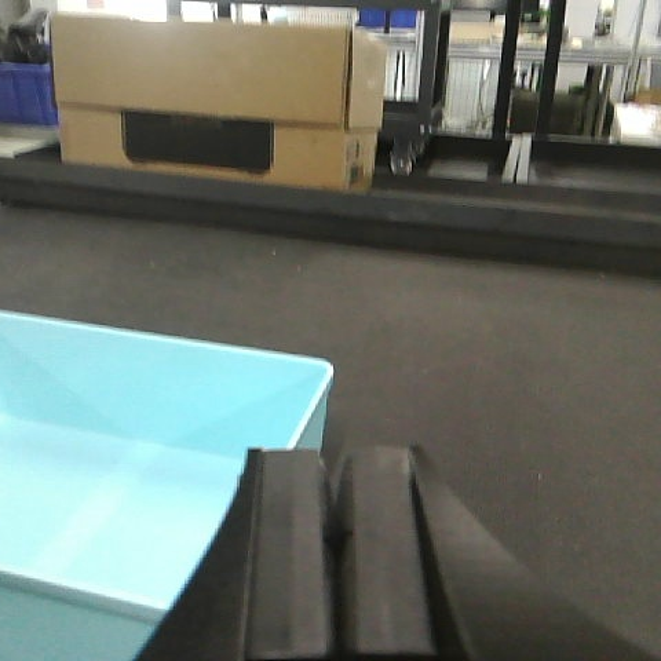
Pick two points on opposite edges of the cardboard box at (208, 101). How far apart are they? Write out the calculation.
Actual size ≈ 52.1 cm
Endpoints: (56, 94), (382, 110)
Size in the image = sqrt((382 - 56)^2 + (110 - 94)^2) = 326 px
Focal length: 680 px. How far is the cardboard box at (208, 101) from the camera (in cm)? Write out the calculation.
Distance from the camera = focal length * actual size / size in the image = 680 * 52.1 / 326 = 108.7 cm
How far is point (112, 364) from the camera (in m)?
0.562
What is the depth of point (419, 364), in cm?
71.3
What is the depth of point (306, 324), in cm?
79.1
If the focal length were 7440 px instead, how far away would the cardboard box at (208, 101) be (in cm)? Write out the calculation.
Distance from the camera = focal length * actual size / size in the image = 7440 * 52.1 / 326 = 1189.0 cm
